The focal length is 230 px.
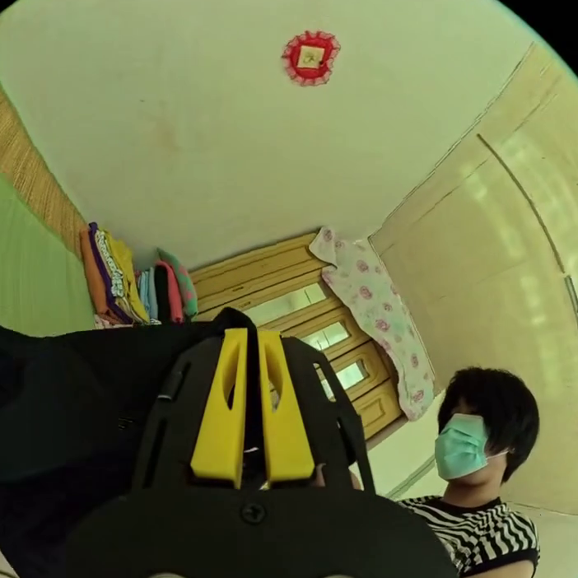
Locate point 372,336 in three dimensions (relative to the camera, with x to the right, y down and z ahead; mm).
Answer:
(945, 492, 2491)

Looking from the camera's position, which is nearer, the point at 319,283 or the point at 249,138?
the point at 249,138

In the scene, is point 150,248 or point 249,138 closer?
point 249,138

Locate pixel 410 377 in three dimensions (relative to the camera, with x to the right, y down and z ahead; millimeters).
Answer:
(1438, 938, 2372)

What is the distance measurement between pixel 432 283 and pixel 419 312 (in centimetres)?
56.1

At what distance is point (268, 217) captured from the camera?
2.35m

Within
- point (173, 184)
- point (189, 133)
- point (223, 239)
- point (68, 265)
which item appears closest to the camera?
point (68, 265)

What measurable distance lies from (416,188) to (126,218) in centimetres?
340.9

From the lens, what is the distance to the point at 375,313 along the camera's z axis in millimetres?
2643

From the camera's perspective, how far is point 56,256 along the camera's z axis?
0.71 meters

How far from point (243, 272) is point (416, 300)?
2728 mm

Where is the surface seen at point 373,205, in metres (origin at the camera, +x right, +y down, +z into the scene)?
(1.149, -1.151, 3.022)

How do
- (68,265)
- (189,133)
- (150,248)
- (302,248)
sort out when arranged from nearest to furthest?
1. (68,265)
2. (189,133)
3. (150,248)
4. (302,248)

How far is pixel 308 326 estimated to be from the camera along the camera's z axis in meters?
2.55

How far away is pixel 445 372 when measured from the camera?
3.16 meters

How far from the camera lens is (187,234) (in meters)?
1.94

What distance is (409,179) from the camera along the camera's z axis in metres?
2.66

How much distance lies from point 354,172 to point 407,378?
224.3 cm

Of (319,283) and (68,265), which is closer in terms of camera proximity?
(68,265)

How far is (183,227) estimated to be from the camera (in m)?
1.83

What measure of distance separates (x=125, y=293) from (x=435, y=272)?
11.808 feet

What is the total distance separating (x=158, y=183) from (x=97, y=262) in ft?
2.17

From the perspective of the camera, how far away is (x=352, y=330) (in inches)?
104.00
